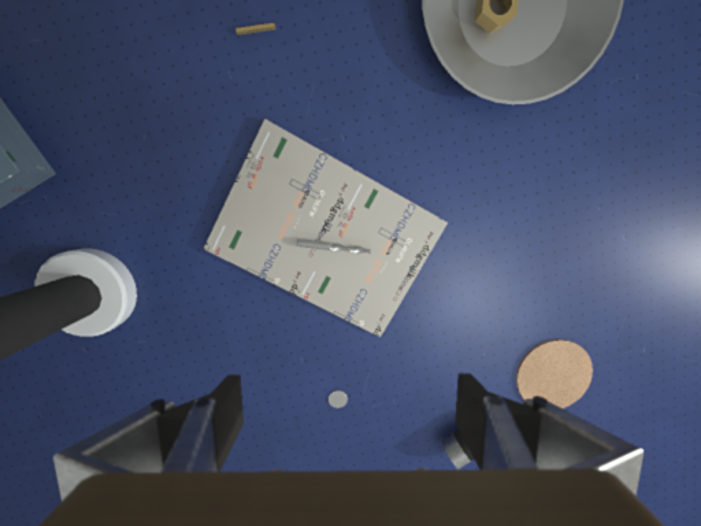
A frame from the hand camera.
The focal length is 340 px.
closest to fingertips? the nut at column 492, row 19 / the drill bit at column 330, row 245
drill bit
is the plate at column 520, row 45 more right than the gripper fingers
yes
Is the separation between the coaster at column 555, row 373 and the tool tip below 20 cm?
no
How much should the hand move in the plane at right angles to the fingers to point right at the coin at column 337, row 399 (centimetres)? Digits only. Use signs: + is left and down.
1.3, 14.9
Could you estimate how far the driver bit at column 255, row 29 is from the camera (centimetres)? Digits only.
31.3
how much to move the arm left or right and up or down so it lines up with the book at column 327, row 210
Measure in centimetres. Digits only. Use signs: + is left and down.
2.1, -7.0
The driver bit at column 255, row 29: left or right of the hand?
left
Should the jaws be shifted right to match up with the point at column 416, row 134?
yes
